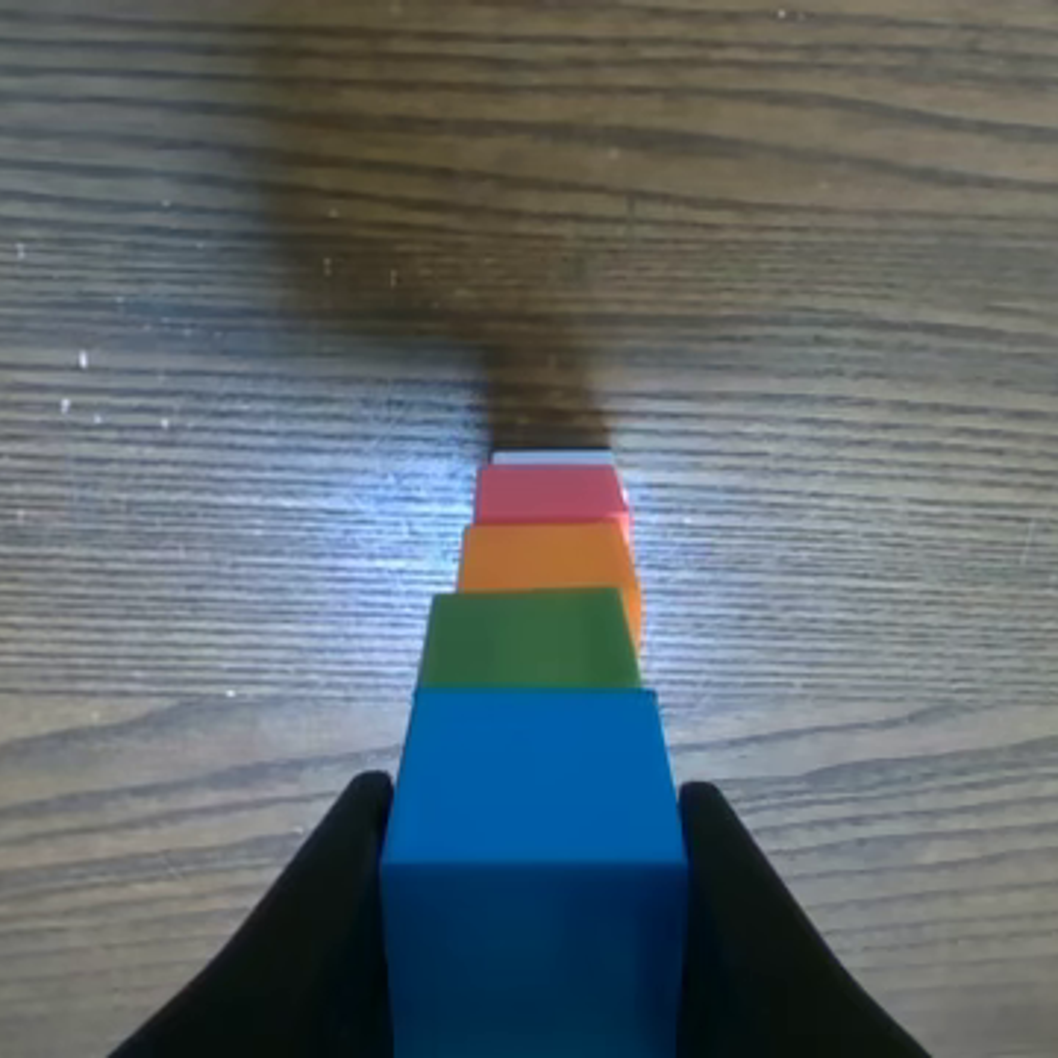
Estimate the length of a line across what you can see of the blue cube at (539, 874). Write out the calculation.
Physical size ≈ 2.4 cm
Edges: (380, 874), (686, 874)
Size in the image = 686 - 380 = 306 px
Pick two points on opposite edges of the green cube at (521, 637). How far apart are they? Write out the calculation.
Physical size ≈ 2.2 cm
Edges: (427, 637), (630, 637)
Size in the image = 630 - 427 = 203 px
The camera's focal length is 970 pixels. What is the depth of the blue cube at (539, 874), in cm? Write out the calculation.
Distance from the camera = focal length · physical size / size in the image = 970 · 2.4 / 306 = 7.6 cm
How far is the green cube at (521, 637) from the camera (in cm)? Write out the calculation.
Distance from the camera = focal length · physical size / size in the image = 970 · 2.2 / 203 = 10.5 cm
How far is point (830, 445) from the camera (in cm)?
20.7
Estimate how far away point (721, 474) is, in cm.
20.9
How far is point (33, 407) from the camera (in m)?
0.199
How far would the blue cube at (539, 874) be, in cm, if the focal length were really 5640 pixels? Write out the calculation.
Distance from the camera = focal length · physical size / size in the image = 5640 · 2.4 / 306 = 44.2 cm
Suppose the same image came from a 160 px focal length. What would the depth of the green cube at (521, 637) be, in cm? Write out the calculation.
Distance from the camera = focal length · physical size / size in the image = 160 · 2.2 / 203 = 1.7 cm
